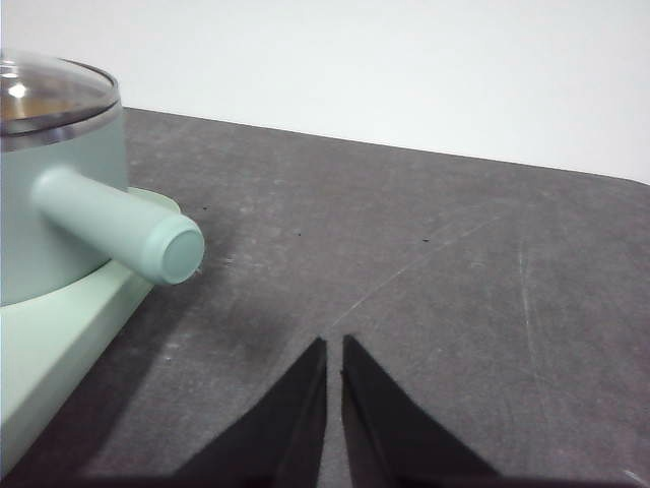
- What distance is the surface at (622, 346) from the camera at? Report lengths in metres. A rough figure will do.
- 0.35 m
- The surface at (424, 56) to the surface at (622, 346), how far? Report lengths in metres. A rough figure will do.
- 0.46 m
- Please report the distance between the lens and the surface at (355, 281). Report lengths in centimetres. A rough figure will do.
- 39 cm
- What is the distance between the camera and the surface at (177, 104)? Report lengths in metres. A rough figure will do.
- 0.71 m
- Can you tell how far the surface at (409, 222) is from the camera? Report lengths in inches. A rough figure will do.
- 20 in
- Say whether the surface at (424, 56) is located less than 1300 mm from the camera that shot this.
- Yes
